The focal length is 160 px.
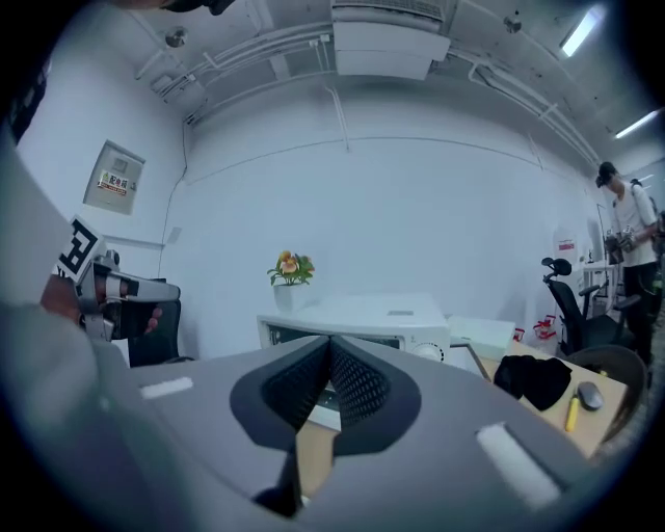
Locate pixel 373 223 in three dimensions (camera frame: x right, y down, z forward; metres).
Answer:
(0.264, -0.245, 1.000)

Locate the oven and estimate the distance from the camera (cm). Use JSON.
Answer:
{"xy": [364, 318], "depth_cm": 28.6}

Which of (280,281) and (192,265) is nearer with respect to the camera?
(280,281)

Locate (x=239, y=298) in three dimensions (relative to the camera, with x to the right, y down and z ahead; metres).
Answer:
(-0.714, 0.286, 1.077)

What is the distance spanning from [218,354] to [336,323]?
1.47 meters

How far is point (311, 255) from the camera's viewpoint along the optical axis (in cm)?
103.3

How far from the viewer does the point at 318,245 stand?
1032mm

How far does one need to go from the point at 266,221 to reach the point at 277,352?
45.64 inches

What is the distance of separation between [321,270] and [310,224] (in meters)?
0.32

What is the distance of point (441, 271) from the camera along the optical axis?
931 mm

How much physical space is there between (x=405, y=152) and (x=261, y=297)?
154.1 cm

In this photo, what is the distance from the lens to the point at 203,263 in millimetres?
1145

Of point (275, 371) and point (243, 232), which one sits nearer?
point (275, 371)

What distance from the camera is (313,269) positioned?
1.381ft

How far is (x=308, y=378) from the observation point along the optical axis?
8.0cm

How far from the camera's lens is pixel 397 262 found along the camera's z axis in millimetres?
968

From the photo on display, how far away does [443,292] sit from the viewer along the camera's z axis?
0.92 meters
